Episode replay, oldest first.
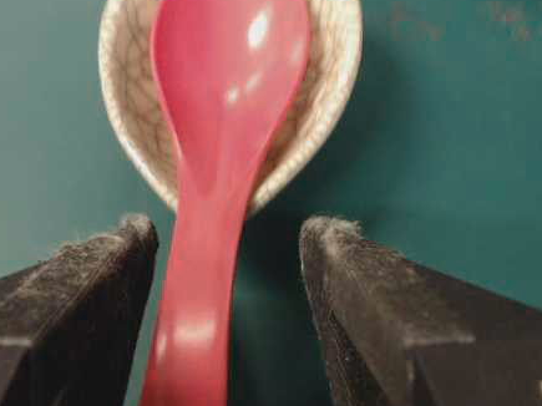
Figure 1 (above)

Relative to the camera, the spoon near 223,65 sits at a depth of 201 millimeters.
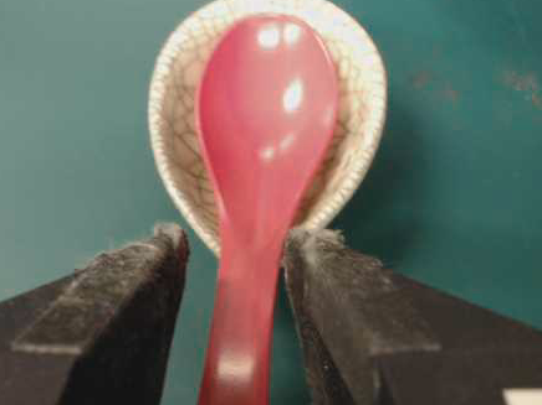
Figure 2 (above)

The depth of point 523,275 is 217 millimeters.
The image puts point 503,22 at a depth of 270 millimeters.
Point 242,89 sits 223 millimeters from the camera.
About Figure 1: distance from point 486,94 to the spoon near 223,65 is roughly 72 millimeters
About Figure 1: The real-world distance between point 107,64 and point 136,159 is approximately 27 millimeters.
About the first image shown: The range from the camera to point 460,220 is 199 millimeters.
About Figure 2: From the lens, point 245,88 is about 223 millimeters away.
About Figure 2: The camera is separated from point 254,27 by 229 millimeters.
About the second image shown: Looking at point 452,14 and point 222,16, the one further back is point 452,14.
